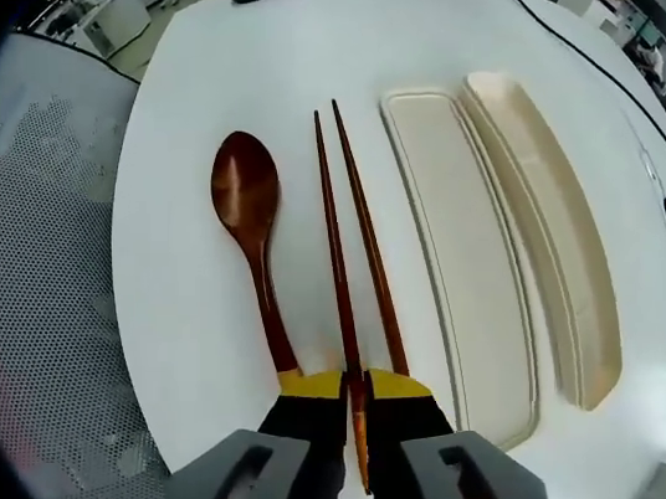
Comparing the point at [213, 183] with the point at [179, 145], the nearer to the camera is the point at [213, 183].
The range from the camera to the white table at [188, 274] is 14 cm.
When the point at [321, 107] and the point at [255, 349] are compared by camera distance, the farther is the point at [321, 107].
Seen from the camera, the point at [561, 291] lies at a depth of 11 cm.
